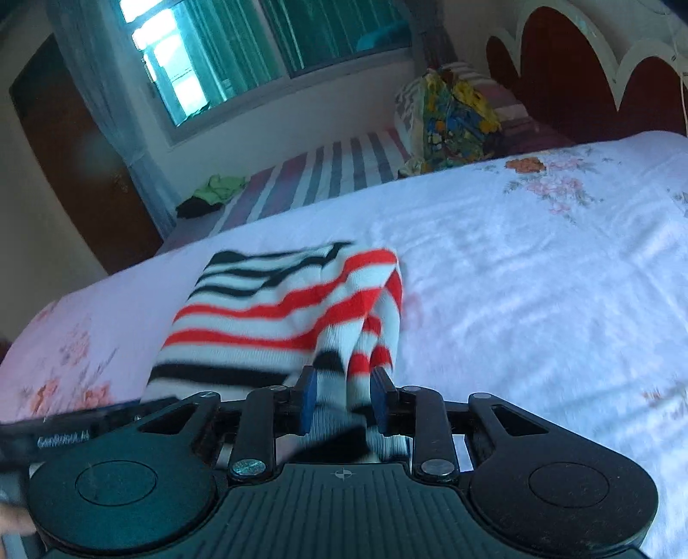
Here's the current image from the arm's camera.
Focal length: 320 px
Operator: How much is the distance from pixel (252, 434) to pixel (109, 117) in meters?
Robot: about 2.15 m
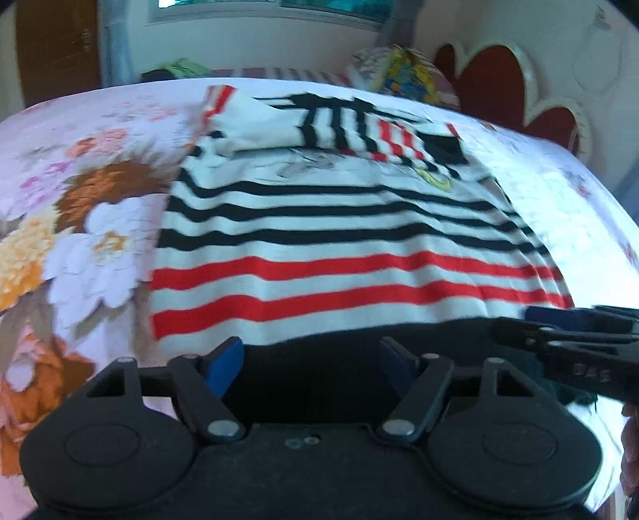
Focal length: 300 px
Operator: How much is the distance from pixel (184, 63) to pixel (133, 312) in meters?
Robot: about 1.72 m
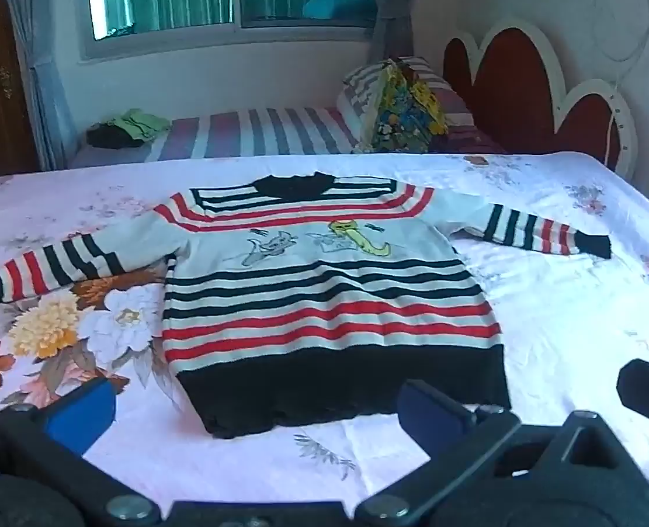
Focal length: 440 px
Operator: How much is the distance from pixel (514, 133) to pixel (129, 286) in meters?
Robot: about 1.67 m
